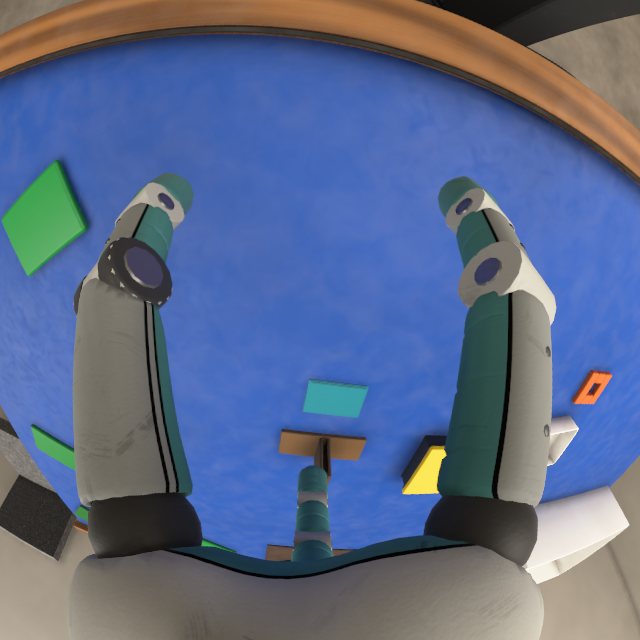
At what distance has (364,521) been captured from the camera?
0.62 m

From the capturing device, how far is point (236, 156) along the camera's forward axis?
0.28 metres

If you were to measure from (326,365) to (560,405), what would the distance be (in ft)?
1.47

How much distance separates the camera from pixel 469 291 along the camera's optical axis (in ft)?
0.21

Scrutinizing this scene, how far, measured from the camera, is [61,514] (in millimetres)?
992

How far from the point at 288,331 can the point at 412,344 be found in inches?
5.99

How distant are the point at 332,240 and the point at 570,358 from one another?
42.5 cm

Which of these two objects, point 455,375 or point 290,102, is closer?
point 290,102

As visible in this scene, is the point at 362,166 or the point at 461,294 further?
the point at 362,166

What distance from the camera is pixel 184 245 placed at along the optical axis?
31.9 cm

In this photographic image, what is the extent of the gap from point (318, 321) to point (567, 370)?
42.3 centimetres

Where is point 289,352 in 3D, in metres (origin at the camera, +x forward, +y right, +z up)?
(0.387, -0.037, -0.040)

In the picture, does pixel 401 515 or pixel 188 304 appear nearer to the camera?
pixel 188 304

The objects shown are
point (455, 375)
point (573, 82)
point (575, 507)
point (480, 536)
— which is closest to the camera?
point (480, 536)

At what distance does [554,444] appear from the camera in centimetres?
50.0

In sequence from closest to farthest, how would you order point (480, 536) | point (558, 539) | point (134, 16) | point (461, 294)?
point (480, 536) < point (461, 294) < point (134, 16) < point (558, 539)

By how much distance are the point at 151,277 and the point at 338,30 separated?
0.28 metres

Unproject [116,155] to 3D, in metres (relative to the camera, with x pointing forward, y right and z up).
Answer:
(0.264, -0.219, 0.177)

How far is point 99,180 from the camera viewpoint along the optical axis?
27.5 centimetres

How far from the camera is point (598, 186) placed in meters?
0.27

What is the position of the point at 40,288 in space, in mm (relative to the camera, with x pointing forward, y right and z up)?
(336, -402, 45)

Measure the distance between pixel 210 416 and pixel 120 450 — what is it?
0.45 metres

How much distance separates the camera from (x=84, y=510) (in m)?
0.67
